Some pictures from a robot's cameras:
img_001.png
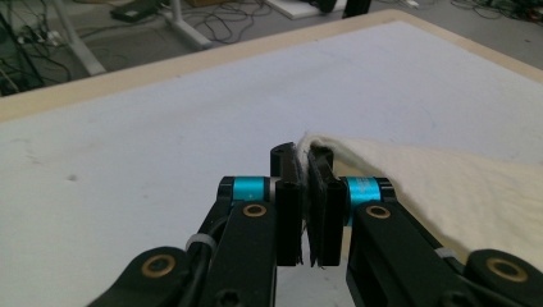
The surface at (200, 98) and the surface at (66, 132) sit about 11.9cm from each other.
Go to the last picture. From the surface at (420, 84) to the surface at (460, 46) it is 17.2cm.
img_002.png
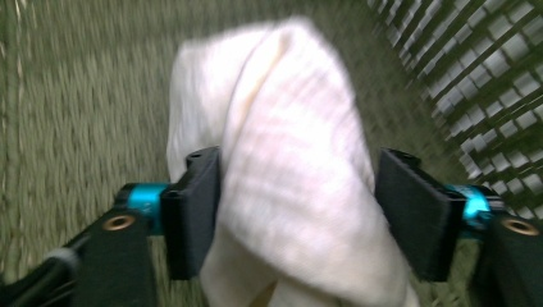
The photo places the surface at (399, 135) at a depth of 17.1cm.
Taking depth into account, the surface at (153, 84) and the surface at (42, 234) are 10.7cm apart.
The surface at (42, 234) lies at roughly 15.2cm from the camera.
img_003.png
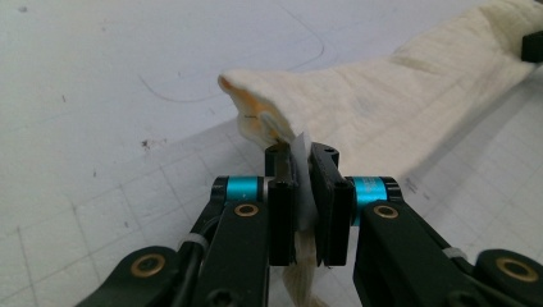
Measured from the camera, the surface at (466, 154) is 17.9cm away.
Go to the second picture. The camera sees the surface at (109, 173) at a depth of 16.5cm.
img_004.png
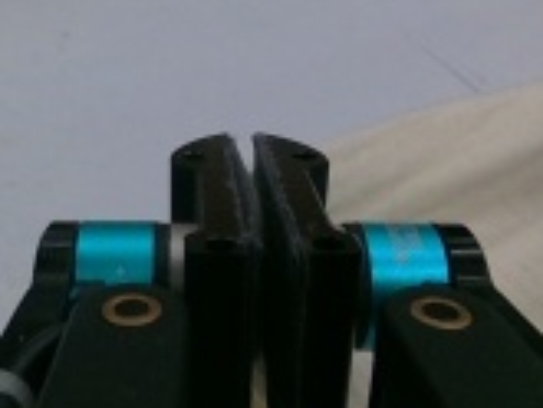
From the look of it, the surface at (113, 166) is 19.7cm from the camera.
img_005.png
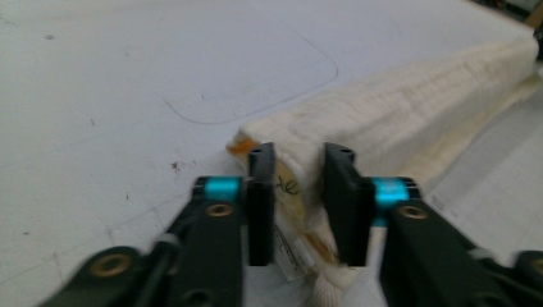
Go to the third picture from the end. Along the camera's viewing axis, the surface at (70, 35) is 18.9cm out.
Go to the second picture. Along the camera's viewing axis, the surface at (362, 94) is 18.1cm out.
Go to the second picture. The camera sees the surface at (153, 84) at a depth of 18.5cm.
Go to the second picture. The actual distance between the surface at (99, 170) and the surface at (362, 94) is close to 17.1cm.
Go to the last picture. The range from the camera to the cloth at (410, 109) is 14.5cm.
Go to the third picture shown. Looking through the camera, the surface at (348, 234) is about 8.0cm away.
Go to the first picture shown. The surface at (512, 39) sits 219.3cm from the camera.
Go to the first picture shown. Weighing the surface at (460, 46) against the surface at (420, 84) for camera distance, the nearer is the surface at (420, 84).
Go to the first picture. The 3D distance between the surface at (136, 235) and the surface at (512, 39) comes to 300.0cm.
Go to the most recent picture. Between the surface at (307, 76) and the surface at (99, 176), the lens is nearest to the surface at (99, 176).
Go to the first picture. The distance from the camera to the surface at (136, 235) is 17.7cm.
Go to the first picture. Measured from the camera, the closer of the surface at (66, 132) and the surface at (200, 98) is the surface at (66, 132).
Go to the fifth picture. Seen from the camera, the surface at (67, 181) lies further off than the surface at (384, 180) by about 5.2cm.
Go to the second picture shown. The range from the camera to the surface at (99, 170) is 16.5cm.
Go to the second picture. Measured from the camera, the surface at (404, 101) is 17.8cm away.
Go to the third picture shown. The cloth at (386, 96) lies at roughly 18.9cm from the camera.
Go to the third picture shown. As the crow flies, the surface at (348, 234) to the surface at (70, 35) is 21.9cm.
